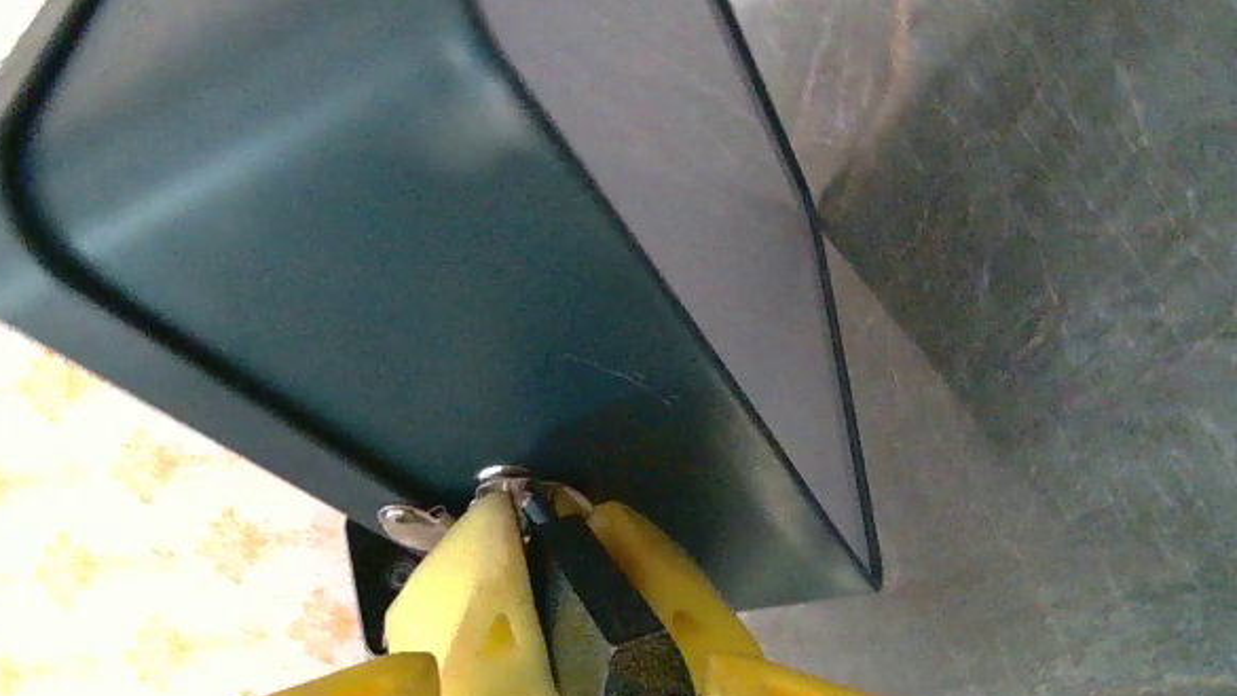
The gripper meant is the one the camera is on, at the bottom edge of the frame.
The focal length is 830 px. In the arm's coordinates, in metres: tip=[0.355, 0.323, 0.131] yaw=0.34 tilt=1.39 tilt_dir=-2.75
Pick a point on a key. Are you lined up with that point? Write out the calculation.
Key: at (614, 610)
Spot straight below the gripper: (607, 685)
Gap right in the picture ≈ -0.007 m
Gap up in the picture ≈ 0.005 m
Picture right, in the arm's axes = (cos(yaw), sin(yaw)) = (cos(0.34), sin(0.34)) = (0.943, 0.333)
Picture up, in the arm's axes = (-sin(yaw), cos(yaw)) = (-0.333, 0.943)
Move = gap right * picture right + gap up * picture up = -0.007 * (0.943, 0.333) + 0.005 * (-0.333, 0.943) = (-0.008, 0.002) m
New position = tip + move = (0.355, 0.323) + (-0.008, 0.002) = (0.347, 0.325) m
Length of the move = sqrt((-0.008)^2 + 0.002^2) = 0.008 m
Lined up (within 0.02 m)? 0.008 < 0.02, so yes
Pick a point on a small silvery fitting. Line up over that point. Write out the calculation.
Small silvery fitting: at (500, 485)
Spot straight below the gripper: (607, 685)
Gap right in the picture ≈ -0.037 m
Gap up in the picture ≈ 0.003 m
Picture right, in the arm's axes = (cos(yaw), sin(yaw)) = (cos(0.34), sin(0.34)) = (0.943, 0.333)
Picture up, in the arm's axes = (-sin(yaw), cos(yaw)) = (-0.333, 0.943)
Move = gap right * picture right + gap up * picture up = -0.037 * (0.943, 0.333) + 0.003 * (-0.333, 0.943) = (-0.036, -0.009) m
New position = tip + move = (0.355, 0.323) + (-0.036, -0.009) = (0.319, 0.314) m
Length of the move = sqrt((-0.036)^2 + (-0.009)^2) = 0.037 m
Lined up before the move (within 0.02 m)? 0.037 >= 0.02, so no
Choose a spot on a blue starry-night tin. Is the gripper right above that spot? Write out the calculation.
Blue starry-night tin: at (413, 218)
Spot straight below the gripper: (607, 685)
Gap right in the picture ≈ -0.020 m
Gap up in the picture ≈ 0.049 m
Picture right, in the arm's axes = (cos(yaw), sin(yaw)) = (cos(0.34), sin(0.34)) = (0.943, 0.333)
Picture up, in the arm's axes = (-sin(yaw), cos(yaw)) = (-0.333, 0.943)
Move = gap right * picture right + gap up * picture up = -0.020 * (0.943, 0.333) + 0.049 * (-0.333, 0.943) = (-0.035, 0.040) m
New position = tip + move = (0.355, 0.323) + (-0.035, 0.040) = (0.320, 0.363) m
Length of the move = sqrt((-0.035)^2 + 0.040^2) = 0.053 m
Lined up (within 0.02 m)? 0.053 >= 0.02, so no
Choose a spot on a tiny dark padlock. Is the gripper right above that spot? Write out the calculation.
Tiny dark padlock: at (375, 568)
Spot straight below the gripper: (607, 685)
Gap right in the picture ≈ -0.092 m
Gap up in the picture ≈ -0.057 m (measured parallel to the ground, though from here the point appears above the landing spot)
Picture right, in the arm's axes = (cos(yaw), sin(yaw)) = (cos(0.34), sin(0.34)) = (0.943, 0.333)
Picture up, in the arm's axes = (-sin(yaw), cos(yaw)) = (-0.333, 0.943)
Move = gap right * picture right + gap up * picture up = -0.092 * (0.943, 0.333) + (-0.057) * (-0.333, 0.943) = (-0.068, -0.084) m
New position = tip + move = (0.355, 0.323) + (-0.068, -0.084) = (0.287, 0.239) m
Length of the move = sqrt((-0.068)^2 + (-0.084)^2) = 0.108 m
Lined up (within 0.02 m)? 0.108 >= 0.02, so no
